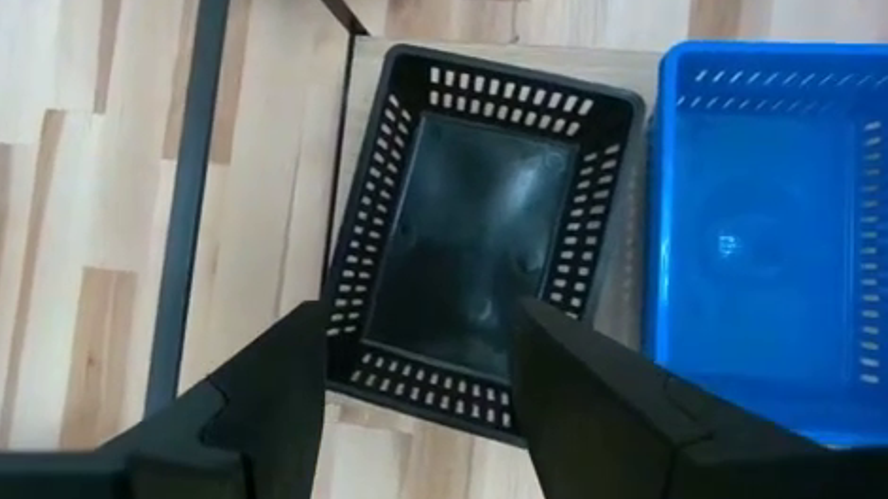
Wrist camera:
<question>Which side of the fingers is the black basket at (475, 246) on, and how far over (cm)?</question>
<answer>5.0cm right</answer>
<question>What is the forward (approach-axis) distance from the jaw tips to the black basket (cm)?</question>
<answer>19.6cm</answer>
